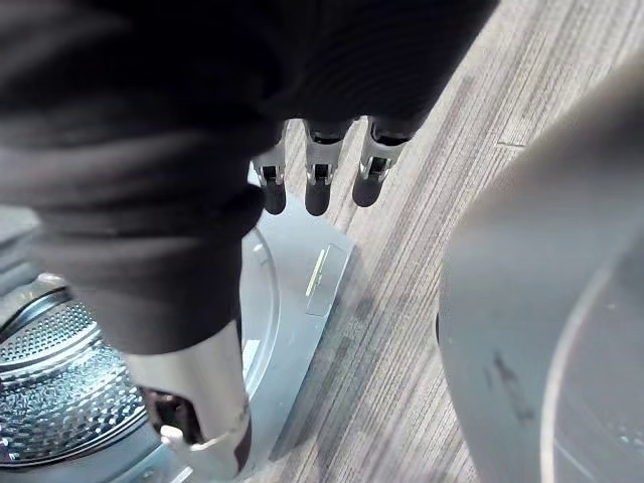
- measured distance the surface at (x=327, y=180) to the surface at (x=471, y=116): 58.8 cm
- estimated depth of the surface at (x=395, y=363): 58.2 cm
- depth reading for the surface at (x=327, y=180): 16.4 cm
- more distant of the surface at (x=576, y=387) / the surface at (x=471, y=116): the surface at (x=471, y=116)
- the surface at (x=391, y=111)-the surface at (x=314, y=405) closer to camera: the surface at (x=391, y=111)
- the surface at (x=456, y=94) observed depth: 63.0 cm
